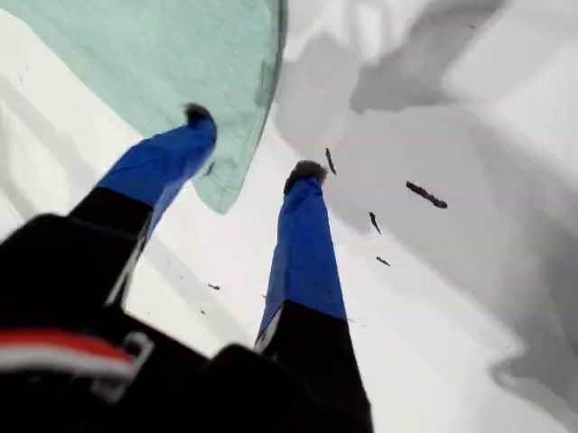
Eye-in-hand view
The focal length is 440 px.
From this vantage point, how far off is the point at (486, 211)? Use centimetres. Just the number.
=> 19.2
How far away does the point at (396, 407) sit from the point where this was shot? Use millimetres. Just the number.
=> 275
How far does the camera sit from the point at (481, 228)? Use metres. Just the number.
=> 0.197
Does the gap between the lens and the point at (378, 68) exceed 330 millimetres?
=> nope
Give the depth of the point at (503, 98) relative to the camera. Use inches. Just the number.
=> 6.7
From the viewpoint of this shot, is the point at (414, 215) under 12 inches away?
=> yep
